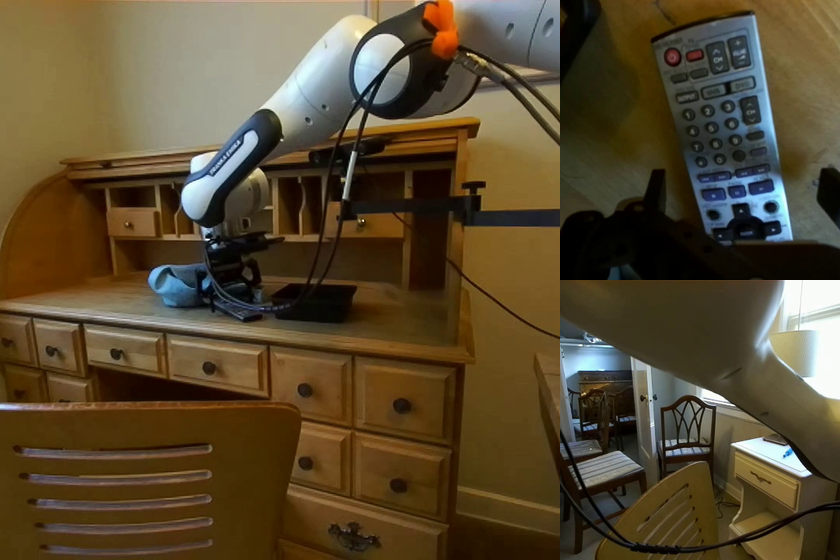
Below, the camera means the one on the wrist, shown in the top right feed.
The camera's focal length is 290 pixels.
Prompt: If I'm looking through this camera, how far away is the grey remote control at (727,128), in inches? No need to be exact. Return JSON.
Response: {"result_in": 6}

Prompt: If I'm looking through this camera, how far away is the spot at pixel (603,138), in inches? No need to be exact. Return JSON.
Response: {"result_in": 7}

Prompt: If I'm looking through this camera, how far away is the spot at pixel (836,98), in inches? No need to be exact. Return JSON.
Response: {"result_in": 6}

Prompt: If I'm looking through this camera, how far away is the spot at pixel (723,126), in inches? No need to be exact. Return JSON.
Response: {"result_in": 6}

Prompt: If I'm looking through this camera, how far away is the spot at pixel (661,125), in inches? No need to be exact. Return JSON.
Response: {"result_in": 7}

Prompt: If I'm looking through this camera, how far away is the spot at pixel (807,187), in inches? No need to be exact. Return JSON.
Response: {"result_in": 7}

